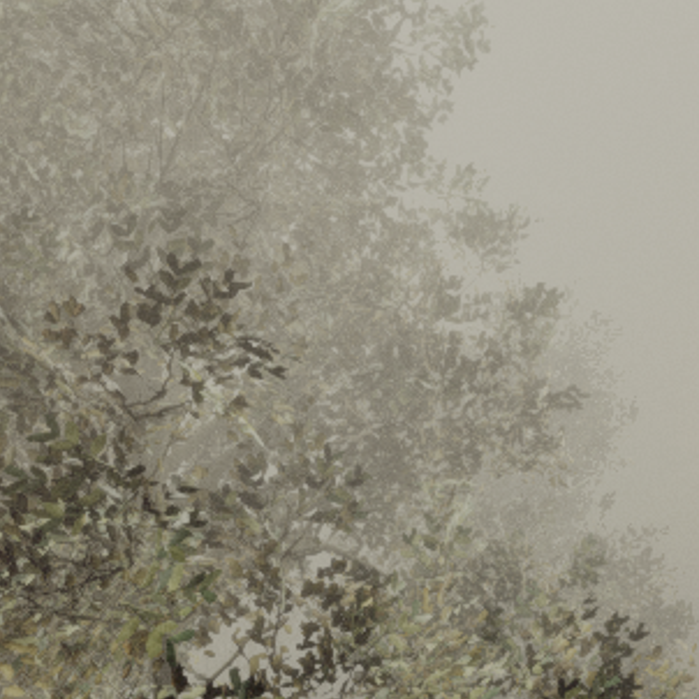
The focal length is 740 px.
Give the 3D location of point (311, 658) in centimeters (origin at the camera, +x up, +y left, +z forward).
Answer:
(-260, 29, 612)

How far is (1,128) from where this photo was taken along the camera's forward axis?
27.6 ft

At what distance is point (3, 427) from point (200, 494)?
184cm

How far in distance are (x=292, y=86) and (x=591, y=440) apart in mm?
18154

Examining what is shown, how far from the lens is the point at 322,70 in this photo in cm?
839

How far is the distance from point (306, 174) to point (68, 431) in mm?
6775

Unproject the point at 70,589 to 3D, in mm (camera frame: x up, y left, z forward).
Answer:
(-1478, 1646, 4697)

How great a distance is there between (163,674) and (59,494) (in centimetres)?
499

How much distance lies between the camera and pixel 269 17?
980 cm

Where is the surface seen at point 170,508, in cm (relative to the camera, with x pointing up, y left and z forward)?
(-103, 110, 487)

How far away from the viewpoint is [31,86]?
305 inches

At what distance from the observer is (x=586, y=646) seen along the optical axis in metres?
8.59

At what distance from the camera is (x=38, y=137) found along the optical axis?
805 centimetres

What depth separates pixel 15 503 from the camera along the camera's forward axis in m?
5.05

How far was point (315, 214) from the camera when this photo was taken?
11276 mm

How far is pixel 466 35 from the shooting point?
950 centimetres
